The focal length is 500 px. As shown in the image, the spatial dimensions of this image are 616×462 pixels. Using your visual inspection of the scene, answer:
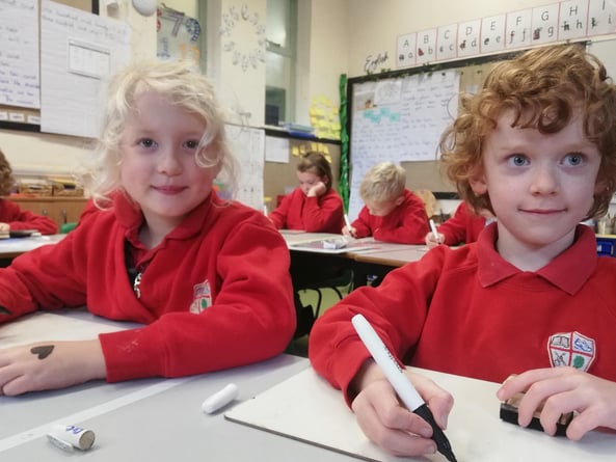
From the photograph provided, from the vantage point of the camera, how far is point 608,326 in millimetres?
695

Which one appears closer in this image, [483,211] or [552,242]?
[552,242]

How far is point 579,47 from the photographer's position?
0.81 metres

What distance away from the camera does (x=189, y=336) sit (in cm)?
68

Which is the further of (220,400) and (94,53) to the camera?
(94,53)

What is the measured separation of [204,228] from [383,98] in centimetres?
415

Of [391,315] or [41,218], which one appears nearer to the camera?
[391,315]

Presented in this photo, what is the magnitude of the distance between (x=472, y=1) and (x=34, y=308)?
4.40 m

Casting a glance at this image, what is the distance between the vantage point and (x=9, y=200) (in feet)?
8.74

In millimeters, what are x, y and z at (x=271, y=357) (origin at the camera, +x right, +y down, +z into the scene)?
(-55, 193, 762)

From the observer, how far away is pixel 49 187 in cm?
296

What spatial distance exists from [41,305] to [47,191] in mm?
2201

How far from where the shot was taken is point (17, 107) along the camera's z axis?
2914mm

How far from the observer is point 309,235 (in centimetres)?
321

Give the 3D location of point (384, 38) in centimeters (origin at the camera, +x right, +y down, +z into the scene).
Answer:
(75, -186, 484)

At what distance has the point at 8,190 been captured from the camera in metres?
2.56

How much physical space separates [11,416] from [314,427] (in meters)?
0.32

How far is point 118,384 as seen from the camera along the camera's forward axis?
638mm

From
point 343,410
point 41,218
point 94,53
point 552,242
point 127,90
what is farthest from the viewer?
point 94,53

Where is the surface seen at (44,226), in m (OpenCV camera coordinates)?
(-1.33, -0.02, 2.53)

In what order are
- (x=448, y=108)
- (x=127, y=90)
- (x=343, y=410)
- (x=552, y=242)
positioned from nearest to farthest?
(x=343, y=410), (x=552, y=242), (x=127, y=90), (x=448, y=108)

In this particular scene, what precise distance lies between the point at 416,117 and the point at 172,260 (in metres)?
4.00

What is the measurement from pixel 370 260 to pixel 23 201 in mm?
2018
